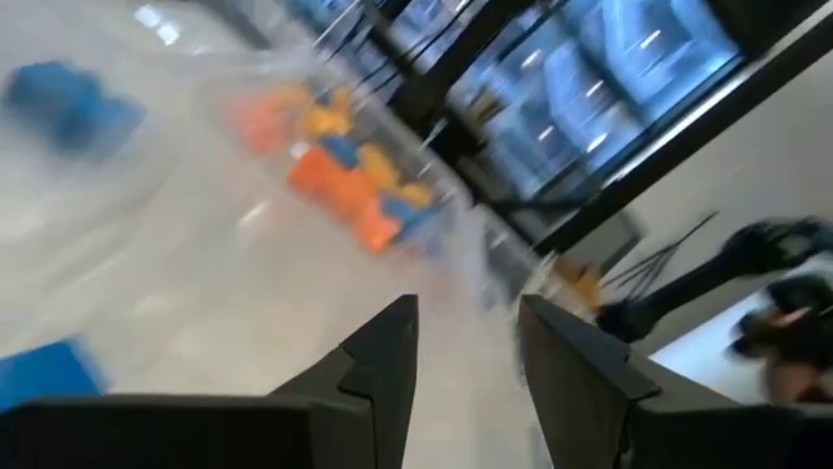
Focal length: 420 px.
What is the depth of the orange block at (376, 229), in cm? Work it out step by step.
Actual span ≈ 5.4 cm
Endpoints: (361, 214), (391, 244)
Span in pixels = √((391 − 361)² + (244 − 214)²) = 42 px
Distance = focal length × actual span / span in pixels = 420 × 5.4 / 42 = 54.0 cm
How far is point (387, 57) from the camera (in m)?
1.094
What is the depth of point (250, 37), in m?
0.698
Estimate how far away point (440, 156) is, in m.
1.195
